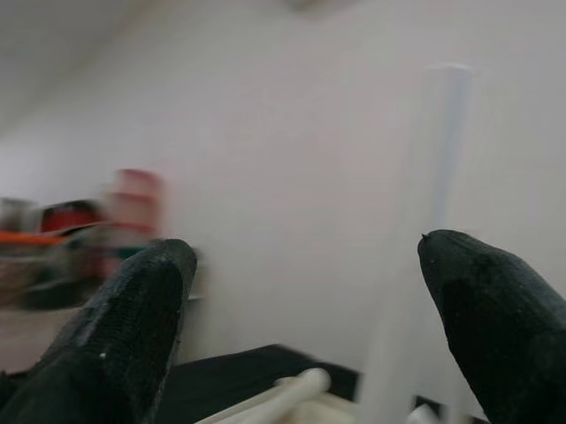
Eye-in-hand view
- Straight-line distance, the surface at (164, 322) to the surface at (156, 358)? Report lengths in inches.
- 0.3 in
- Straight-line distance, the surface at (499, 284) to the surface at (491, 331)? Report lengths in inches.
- 0.4 in
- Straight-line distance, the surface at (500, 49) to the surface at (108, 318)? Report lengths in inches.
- 39.5 in
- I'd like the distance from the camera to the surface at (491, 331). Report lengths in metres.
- 0.069 m
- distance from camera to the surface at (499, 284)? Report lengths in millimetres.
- 70 mm
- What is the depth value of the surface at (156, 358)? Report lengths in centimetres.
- 7.0 cm
